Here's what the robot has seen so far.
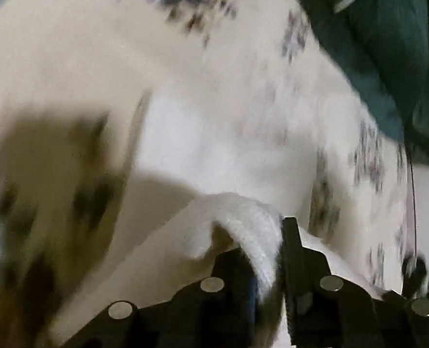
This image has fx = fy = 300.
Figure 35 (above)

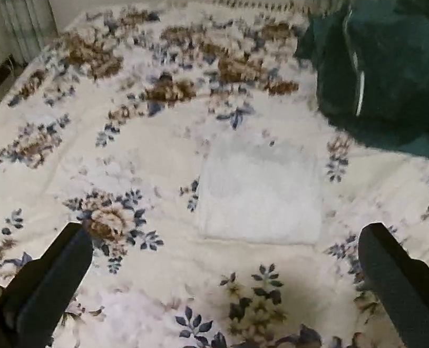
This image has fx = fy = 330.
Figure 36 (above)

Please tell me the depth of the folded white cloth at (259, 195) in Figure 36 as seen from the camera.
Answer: 67.3 cm
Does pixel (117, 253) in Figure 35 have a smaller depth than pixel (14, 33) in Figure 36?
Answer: yes
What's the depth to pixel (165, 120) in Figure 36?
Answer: 85.3 cm
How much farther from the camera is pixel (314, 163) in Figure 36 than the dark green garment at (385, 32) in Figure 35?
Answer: 21.9 cm
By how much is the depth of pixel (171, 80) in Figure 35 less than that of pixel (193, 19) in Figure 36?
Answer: 86.8 cm
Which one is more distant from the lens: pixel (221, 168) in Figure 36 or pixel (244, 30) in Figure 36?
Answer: pixel (244, 30) in Figure 36
